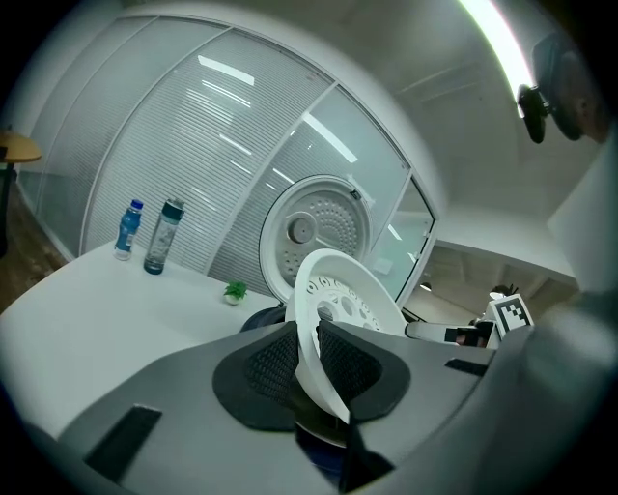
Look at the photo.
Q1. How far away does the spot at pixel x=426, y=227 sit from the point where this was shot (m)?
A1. Around 1.726 metres

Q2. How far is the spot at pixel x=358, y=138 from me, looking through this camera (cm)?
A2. Around 100.0 centimetres

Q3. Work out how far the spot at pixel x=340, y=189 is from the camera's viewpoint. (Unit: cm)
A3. Around 26.7 centimetres

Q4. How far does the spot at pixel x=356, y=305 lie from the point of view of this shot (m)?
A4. Around 0.198 metres

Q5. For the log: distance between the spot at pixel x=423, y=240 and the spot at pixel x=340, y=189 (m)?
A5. Around 2.128 metres

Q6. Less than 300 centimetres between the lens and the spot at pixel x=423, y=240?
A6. Yes

